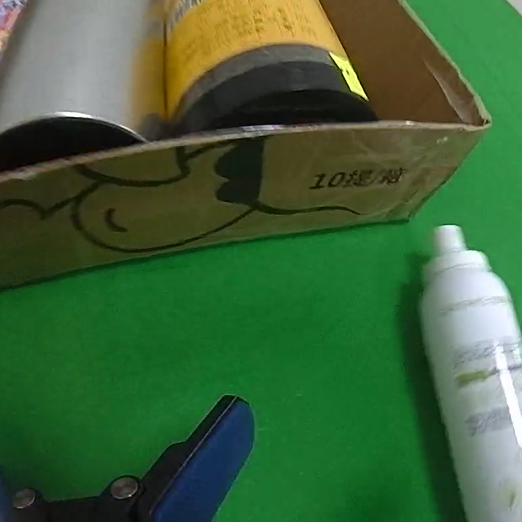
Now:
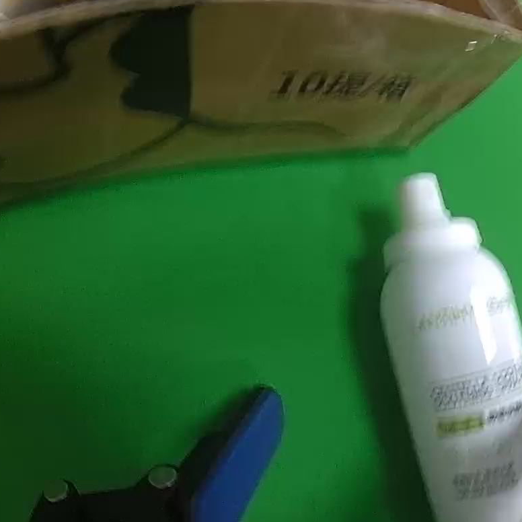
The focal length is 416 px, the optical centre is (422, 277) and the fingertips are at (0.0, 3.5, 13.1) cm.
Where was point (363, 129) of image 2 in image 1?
[372, 208]
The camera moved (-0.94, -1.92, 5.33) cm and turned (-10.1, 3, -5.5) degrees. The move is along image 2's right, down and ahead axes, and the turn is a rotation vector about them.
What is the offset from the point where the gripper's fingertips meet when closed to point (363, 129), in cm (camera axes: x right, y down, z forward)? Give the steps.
Match in image 1: (372, 208)
Lens distortion: small
With the camera's turn undone = (372, 208) rotated by (10.1, -3, 5.5) degrees = (358, 123)
Parallax in y = 123 − 129 = -6 px, too small to triangulate
Estimated depth ≈ 14.4 cm
Right of the camera ≈ -2.2 cm
Down from the camera ≈ -5.4 cm
Offset = (right, down, depth) − fingertips = (-2.2, -5.4, 14.4) − (0.0, 3.5, 13.1) = (-2.2, -8.9, 1.3) cm
Between the fingers? no
